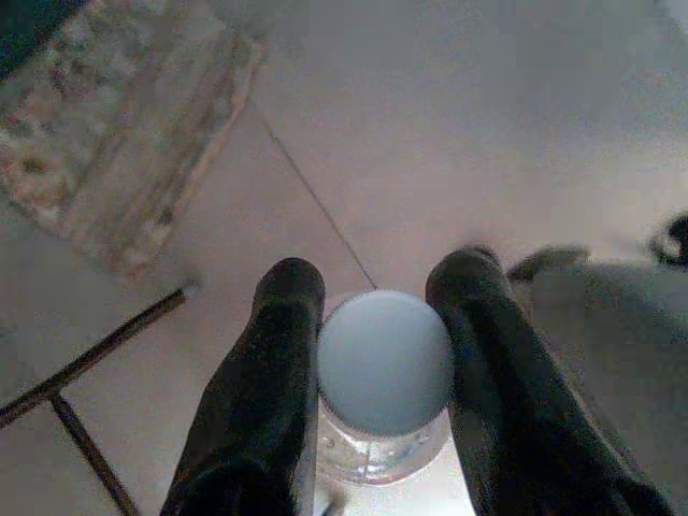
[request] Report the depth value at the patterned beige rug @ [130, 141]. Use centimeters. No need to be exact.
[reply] approx. 62 cm
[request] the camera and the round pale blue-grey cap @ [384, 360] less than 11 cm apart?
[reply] yes
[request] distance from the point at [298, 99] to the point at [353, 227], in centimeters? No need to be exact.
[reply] approx. 19 cm
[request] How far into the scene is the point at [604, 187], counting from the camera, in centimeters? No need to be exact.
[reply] approx. 54 cm
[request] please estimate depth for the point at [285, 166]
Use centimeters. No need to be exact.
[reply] approx. 60 cm
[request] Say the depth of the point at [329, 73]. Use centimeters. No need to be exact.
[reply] approx. 57 cm
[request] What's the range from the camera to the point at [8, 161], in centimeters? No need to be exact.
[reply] approx. 64 cm
